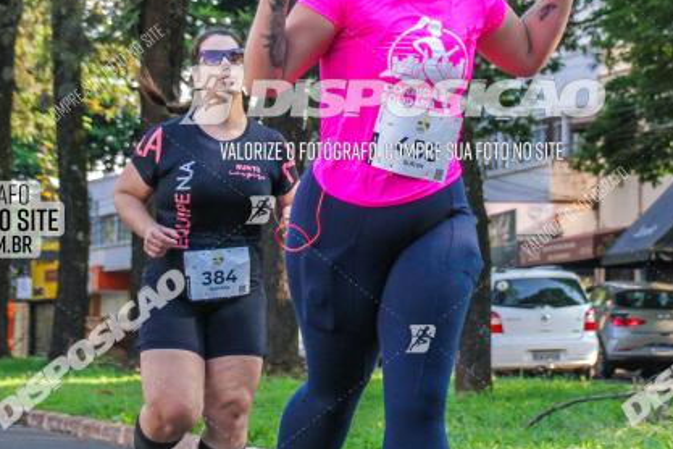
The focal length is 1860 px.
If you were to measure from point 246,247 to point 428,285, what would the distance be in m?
2.42

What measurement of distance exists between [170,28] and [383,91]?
59.0 feet

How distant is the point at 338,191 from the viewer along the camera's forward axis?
4881mm

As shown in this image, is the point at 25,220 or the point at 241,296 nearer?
the point at 241,296

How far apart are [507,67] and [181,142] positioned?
2205mm

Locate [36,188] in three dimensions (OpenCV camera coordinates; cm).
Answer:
(-625, -76, 3902)

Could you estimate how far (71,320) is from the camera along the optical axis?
26372 millimetres

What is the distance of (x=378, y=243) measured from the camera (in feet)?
15.8

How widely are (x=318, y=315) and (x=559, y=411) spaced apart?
8.97 metres

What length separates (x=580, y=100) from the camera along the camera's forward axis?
36353 millimetres

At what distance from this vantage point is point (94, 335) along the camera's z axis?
74.1ft

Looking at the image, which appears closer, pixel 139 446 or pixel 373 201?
pixel 373 201

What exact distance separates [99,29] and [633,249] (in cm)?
1937

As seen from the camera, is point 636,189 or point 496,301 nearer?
point 496,301

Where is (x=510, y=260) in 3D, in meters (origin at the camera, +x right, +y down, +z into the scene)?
(4.11, 0.86, 43.79)

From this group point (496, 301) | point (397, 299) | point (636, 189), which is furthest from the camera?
point (636, 189)

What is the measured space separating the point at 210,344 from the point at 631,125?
934 inches

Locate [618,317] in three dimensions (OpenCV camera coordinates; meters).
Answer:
(4.30, 1.41, 28.23)

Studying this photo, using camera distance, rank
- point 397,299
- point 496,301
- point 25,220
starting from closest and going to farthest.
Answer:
point 397,299, point 496,301, point 25,220

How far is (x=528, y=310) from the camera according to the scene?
1101 inches

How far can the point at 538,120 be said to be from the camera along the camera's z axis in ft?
118

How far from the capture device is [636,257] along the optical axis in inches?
1551

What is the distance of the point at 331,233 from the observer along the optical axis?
487 cm
